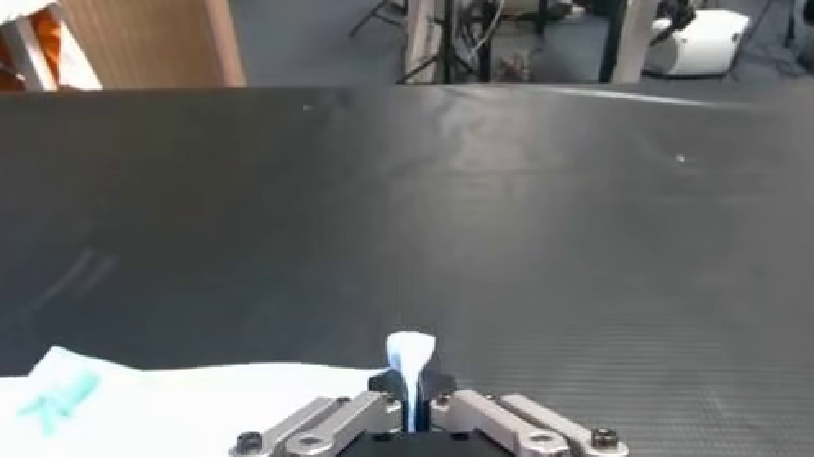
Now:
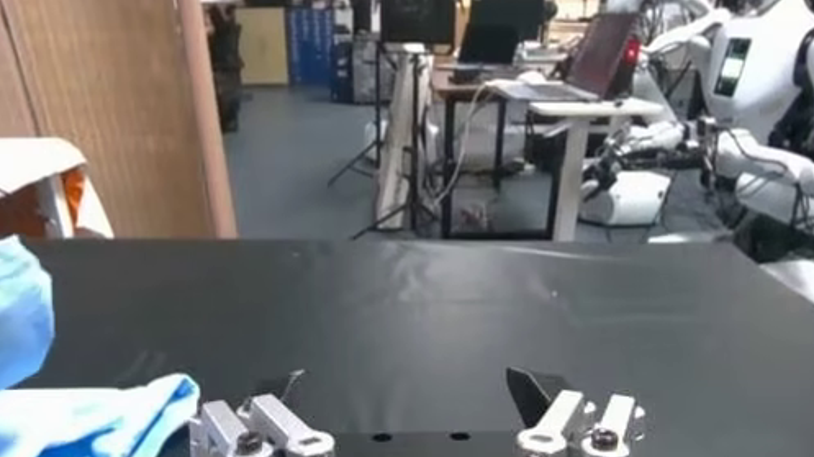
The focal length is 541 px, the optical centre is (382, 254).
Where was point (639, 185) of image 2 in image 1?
[715, 26]
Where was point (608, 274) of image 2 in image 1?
[753, 129]
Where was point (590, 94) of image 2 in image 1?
out of view
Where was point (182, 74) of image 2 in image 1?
out of view
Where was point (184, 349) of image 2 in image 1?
[142, 248]
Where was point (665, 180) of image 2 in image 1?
[744, 20]
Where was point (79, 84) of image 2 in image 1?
out of view
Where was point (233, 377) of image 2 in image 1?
[209, 291]
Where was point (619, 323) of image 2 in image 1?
[787, 203]
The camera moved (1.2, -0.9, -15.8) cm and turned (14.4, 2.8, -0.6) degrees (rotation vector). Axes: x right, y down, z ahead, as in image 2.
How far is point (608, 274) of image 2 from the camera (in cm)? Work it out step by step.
Match in image 1: (753, 129)
Lens distortion: small
Corrected for the turn = (753, 129) rotated by (-14.4, -2.8, 0.6) degrees = (708, 272)
Disparity in x = 708 - 608 = 100 px
Pixels from centre = 708 - 382 = 326 px
Depth = (focal length * move right - pixels from centre * move ahead) / disparity = (541 * 1.2 - 326 * (-15.8)) / 100 = (649.2 - (-5150.8)) / 100 = 5800 / 100 = 58.0 cm
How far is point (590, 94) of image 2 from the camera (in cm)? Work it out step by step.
Match in image 1: out of view, so can't triangulate
Depth: about 159.2 cm
